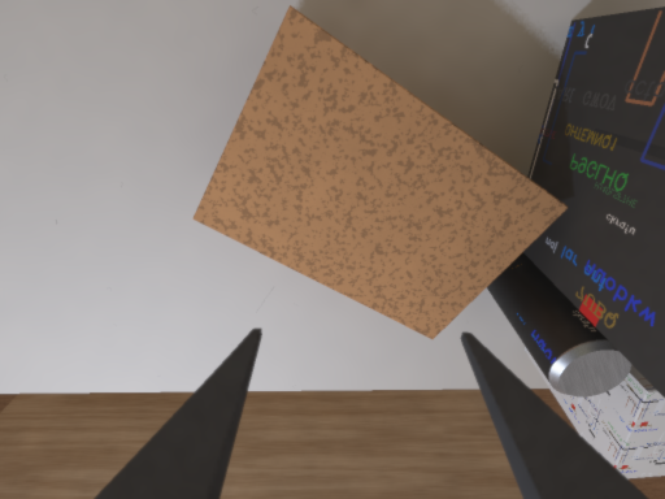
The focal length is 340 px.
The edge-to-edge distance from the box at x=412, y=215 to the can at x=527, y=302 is 3.1 cm.
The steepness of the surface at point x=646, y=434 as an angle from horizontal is 0°.
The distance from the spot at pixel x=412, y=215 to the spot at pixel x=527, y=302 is 12.1 cm.
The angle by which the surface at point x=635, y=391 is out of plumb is 0°.
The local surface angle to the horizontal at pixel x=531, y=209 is 0°.
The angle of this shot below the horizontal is 61°.
